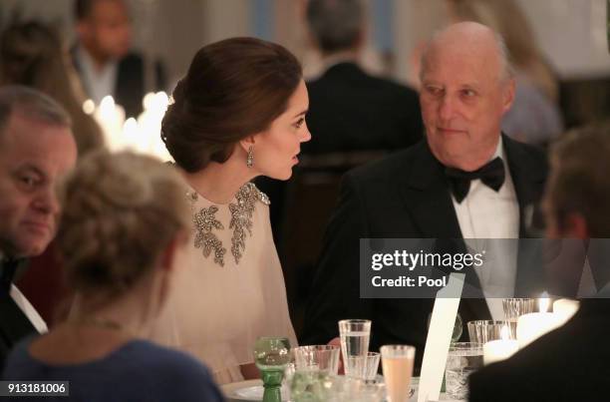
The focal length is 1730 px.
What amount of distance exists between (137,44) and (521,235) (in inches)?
434

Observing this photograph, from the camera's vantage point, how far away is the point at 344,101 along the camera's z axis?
8.74m

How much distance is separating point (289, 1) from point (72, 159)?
1238 centimetres

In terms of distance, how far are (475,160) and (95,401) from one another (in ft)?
10.7

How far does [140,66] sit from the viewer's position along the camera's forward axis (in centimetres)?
1259

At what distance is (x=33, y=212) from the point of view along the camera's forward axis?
459 centimetres

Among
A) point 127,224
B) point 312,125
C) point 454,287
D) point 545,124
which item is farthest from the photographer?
point 545,124

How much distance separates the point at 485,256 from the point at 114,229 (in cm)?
304

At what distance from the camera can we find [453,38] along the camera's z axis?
20.1ft

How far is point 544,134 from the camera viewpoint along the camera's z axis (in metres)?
10.3

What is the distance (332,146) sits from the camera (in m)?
8.88

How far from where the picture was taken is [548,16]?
15304 mm

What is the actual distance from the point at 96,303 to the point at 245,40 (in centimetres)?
228

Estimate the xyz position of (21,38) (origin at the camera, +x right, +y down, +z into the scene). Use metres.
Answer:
(-1.39, -0.80, 8.46)

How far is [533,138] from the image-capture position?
10226 mm

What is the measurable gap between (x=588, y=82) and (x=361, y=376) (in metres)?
10.6

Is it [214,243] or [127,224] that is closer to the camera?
[127,224]

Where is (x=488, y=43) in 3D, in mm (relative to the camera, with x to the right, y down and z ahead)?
(659, -565, 6199)

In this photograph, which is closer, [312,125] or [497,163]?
[497,163]

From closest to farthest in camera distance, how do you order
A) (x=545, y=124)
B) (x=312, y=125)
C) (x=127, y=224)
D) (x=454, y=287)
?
(x=127, y=224), (x=454, y=287), (x=312, y=125), (x=545, y=124)

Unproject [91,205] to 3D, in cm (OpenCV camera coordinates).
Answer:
(-38, 1, 306)

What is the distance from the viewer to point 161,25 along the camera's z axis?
17.1 meters
